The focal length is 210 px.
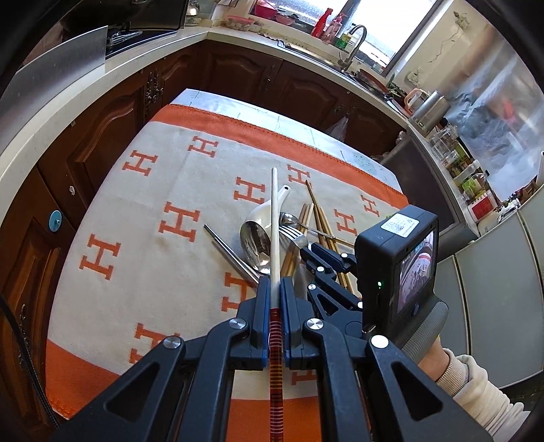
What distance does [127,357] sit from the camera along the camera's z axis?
0.142 m

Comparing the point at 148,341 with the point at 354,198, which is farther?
the point at 354,198

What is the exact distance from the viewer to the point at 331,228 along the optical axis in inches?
13.00

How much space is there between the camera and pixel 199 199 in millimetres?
263

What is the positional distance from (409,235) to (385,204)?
0.387 m

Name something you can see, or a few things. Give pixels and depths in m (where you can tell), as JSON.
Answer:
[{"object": "cream chopstick", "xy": [275, 221], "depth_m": 0.167}, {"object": "sleeve", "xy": [476, 391]}]

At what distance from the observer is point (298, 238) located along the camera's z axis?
0.898 ft

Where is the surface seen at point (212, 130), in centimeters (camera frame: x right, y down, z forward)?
(-10.7, -18.3, 34.2)

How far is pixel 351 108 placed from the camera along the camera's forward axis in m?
0.839

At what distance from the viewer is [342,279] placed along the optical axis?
28.1cm

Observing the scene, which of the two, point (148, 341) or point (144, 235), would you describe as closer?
point (148, 341)

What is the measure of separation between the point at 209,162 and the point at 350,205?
0.880 feet

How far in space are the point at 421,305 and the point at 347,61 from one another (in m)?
1.412

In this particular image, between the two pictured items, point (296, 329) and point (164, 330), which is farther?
point (164, 330)

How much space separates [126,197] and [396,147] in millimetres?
1210

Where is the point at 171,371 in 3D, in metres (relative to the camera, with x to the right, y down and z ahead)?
(-0.032, 0.046, 0.051)

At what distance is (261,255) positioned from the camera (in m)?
0.244

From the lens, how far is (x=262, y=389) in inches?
6.93
